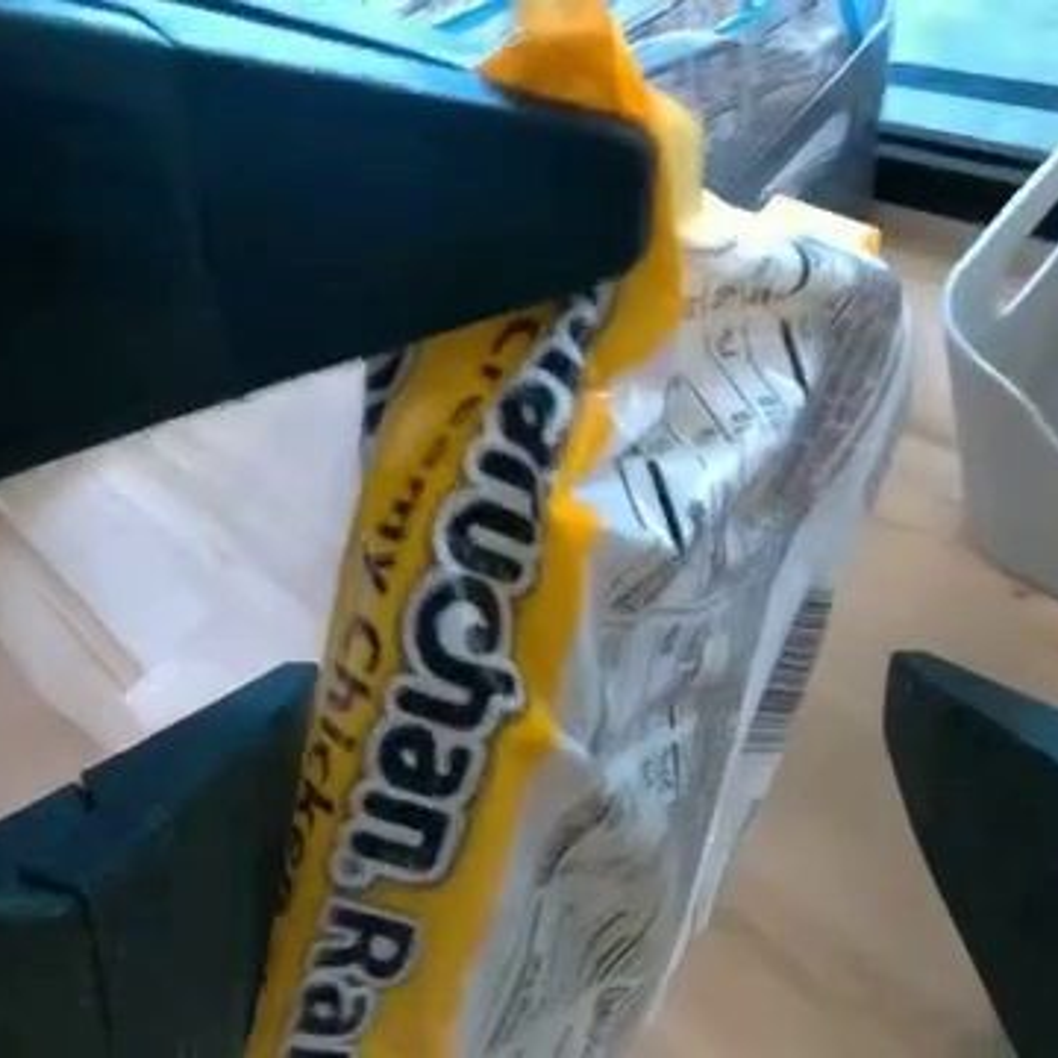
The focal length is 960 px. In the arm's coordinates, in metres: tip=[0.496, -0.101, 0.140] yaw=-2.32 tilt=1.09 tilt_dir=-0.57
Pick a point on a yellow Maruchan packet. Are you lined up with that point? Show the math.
Yellow Maruchan packet: pixel (562, 589)
Spot straight below the gripper: (613, 692)
Gap right in the image ≈ 0.003 m
Gap up in the image ≈ -0.009 m, after correcting for the viewing angle (in raw pixels, the point is above the landing spot)
Image right, in the arm's axes = (cos(yaw), sin(yaw)) = (cos(-2.32), sin(-2.32)) = (-0.681, -0.732)
Image up, in the arm's axes = (-sin(yaw), cos(yaw)) = (0.732, -0.681)
Move = gap right * image right + gap up * image up = 0.003 * (-0.681, -0.732) + (-0.009) * (0.732, -0.681) = (-0.009, 0.004) m
Target = tip + move = (0.496, -0.101) + (-0.009, 0.004) = (0.487, -0.097) m
Length of the move = sqrt((-0.009)^2 + 0.004^2) = 0.010 m
Lined up (within 0.02 m)? 0.010 < 0.02, so yes
